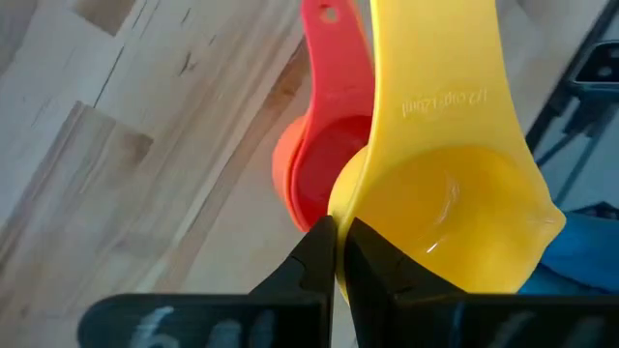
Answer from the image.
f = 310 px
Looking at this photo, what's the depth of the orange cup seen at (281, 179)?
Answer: Around 18.0 cm.
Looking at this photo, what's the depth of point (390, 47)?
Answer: Around 7.9 cm.
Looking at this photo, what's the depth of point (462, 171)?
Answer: Around 10.9 cm.
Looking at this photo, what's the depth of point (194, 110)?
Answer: Around 19.3 cm.
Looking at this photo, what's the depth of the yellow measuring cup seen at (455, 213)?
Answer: Around 11.8 cm.
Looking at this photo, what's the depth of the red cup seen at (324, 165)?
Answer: Around 17.0 cm.
